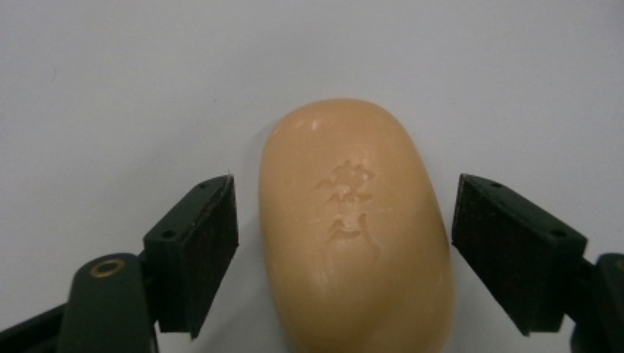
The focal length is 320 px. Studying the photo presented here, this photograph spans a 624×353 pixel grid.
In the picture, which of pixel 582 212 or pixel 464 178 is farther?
pixel 582 212

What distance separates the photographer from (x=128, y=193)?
128mm

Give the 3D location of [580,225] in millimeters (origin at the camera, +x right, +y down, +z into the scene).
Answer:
(99, 18, 116)

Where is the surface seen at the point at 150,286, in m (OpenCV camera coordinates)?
(-0.033, 0.022, 0.064)

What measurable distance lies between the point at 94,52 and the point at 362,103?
0.446 feet

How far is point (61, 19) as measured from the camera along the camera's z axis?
0.541 ft

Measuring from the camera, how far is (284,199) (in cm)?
10.3

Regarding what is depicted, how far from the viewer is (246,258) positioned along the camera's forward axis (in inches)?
4.59

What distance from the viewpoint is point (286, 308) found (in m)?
0.094

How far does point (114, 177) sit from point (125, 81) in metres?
0.049

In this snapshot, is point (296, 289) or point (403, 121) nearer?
point (296, 289)

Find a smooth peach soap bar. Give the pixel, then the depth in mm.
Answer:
[356,227], 94 mm

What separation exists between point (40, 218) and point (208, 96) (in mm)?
83

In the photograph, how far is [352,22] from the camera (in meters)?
0.157

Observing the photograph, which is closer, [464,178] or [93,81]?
[464,178]

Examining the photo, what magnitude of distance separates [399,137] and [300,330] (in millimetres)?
69

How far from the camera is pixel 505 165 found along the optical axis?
4.98 inches

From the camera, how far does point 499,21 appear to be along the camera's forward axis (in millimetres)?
154
